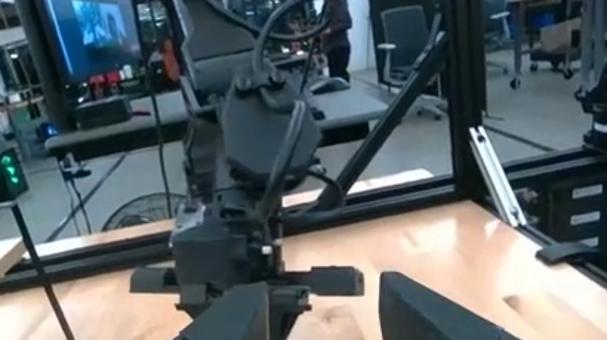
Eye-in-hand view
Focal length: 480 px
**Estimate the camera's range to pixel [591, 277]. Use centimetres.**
About 47.5 cm.

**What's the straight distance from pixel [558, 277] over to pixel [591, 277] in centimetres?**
About 2.8 cm.

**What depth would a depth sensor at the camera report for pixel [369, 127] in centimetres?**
About 111.3 cm.

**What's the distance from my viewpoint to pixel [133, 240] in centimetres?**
About 71.7 cm.

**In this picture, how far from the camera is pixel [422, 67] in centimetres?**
About 66.4 cm.

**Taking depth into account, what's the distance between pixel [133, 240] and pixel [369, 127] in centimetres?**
About 60.4 cm.

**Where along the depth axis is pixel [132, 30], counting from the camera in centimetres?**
About 137.8 cm.

